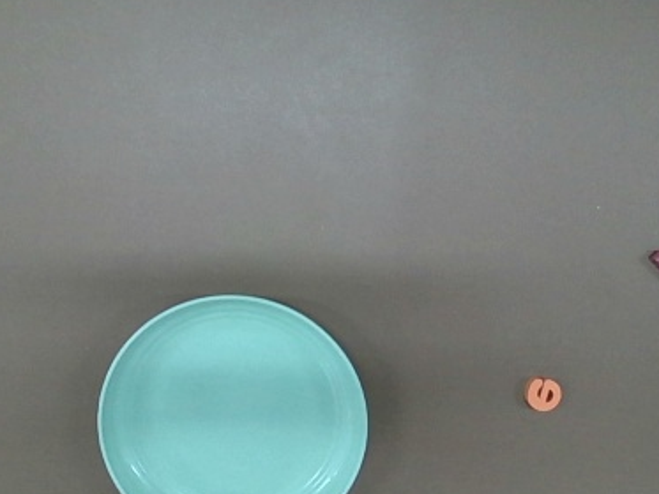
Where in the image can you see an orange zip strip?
There isn't an orange zip strip in this view.
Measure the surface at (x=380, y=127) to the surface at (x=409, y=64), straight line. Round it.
approx. 0.05 metres
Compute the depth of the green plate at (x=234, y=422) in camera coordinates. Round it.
approx. 0.51 metres
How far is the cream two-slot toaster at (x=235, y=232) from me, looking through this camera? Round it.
The camera can't see the cream two-slot toaster from here.
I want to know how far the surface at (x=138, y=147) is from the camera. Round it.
approx. 0.49 metres
